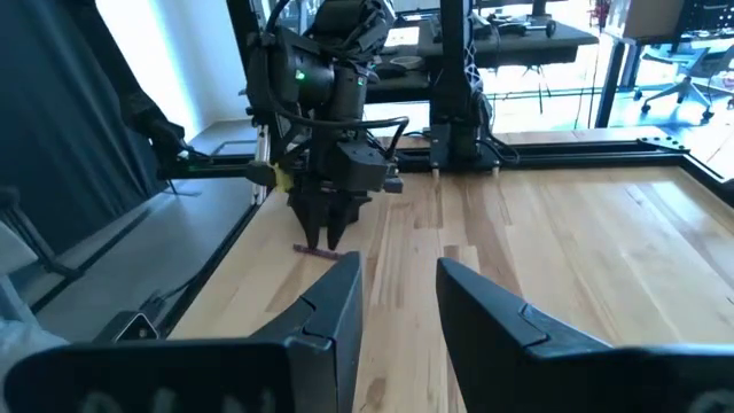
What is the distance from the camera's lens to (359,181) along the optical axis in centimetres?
37.3

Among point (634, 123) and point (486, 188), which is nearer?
point (486, 188)

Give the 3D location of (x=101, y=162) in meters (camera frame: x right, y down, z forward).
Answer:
(-1.546, -0.247, 2.094)

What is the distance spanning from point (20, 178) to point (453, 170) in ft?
7.006

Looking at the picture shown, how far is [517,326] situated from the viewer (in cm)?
6.6

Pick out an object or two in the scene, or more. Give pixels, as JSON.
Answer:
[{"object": "purple-maroon crayon", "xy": [315, 251]}]

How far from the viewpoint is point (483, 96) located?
25.27 inches

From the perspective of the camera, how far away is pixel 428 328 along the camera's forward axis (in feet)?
1.317

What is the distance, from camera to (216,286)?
0.489 metres

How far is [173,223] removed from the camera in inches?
88.83

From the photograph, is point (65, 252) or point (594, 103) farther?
point (594, 103)

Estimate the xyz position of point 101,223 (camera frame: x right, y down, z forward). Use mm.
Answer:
(-1595, 101, 2160)

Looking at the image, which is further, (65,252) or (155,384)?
(65,252)

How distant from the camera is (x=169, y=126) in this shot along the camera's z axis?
2.306 ft

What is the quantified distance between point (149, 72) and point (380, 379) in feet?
10.298

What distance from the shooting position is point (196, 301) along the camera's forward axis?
0.467 meters

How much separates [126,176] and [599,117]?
10.429ft

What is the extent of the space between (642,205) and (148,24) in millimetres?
3233
